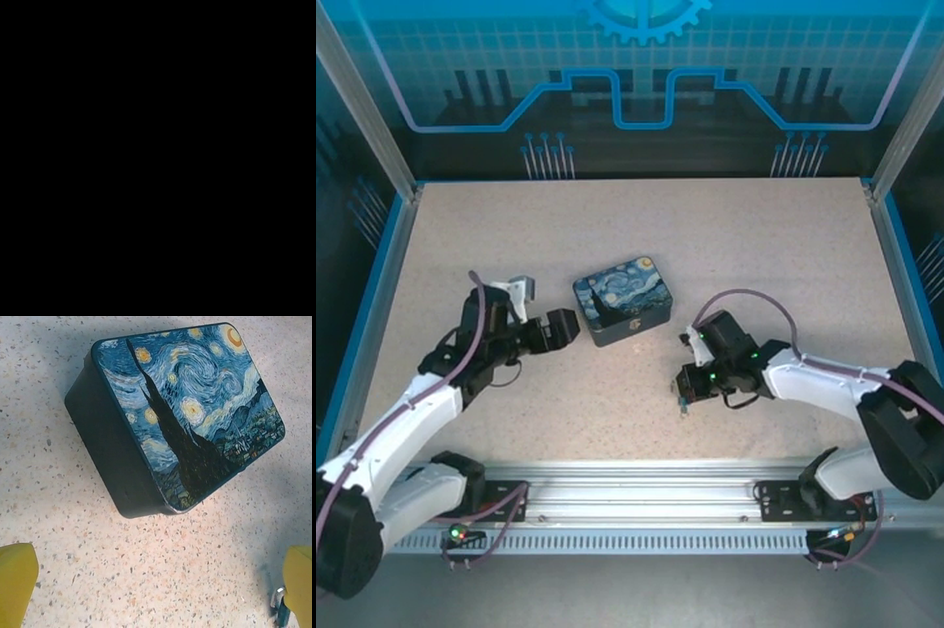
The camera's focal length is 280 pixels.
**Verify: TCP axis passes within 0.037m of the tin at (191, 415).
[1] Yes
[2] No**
[1] Yes

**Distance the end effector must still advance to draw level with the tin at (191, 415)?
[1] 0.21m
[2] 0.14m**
[2] 0.14m

